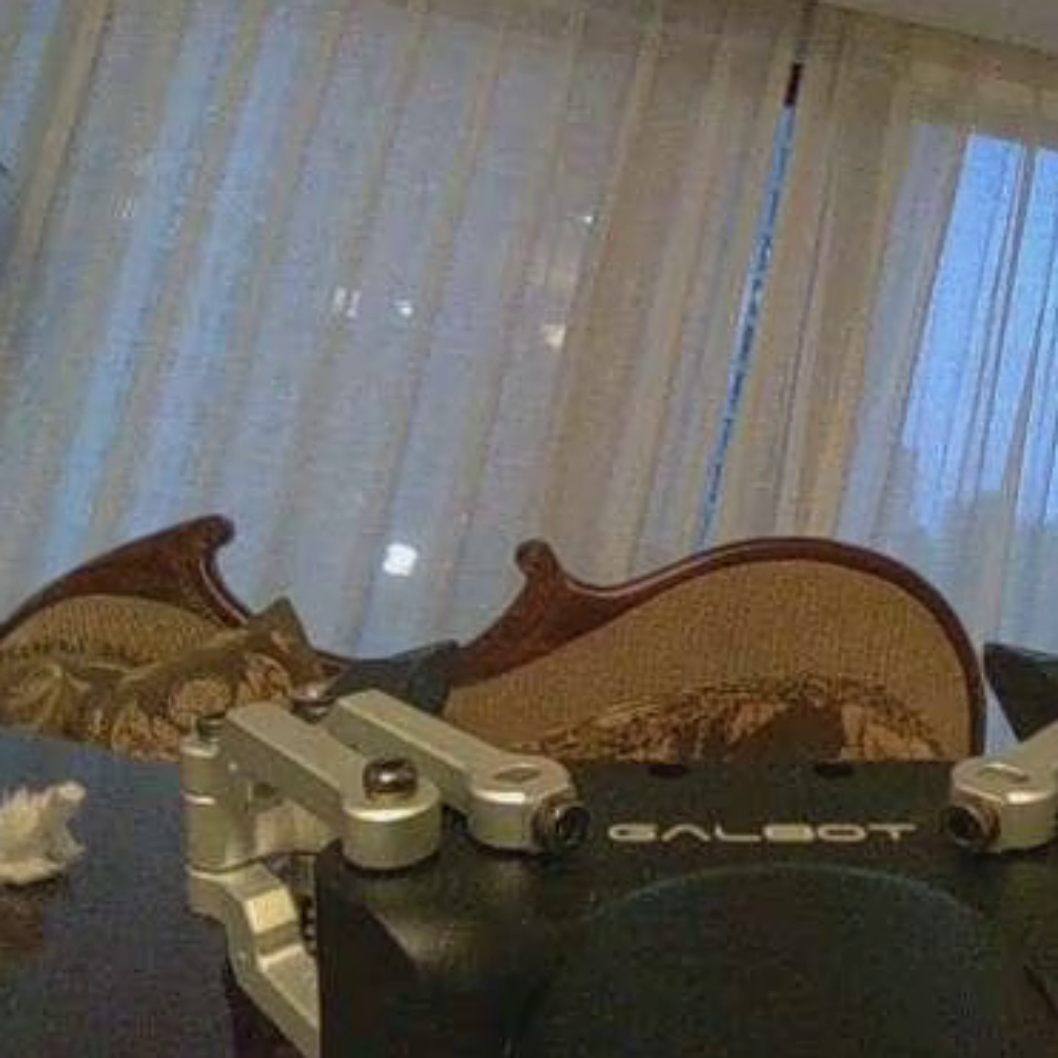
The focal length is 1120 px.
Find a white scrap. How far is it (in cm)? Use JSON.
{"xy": [27, 834], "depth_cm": 44.9}
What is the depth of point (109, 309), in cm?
260.2
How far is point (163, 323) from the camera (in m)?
2.603
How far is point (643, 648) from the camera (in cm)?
186.8
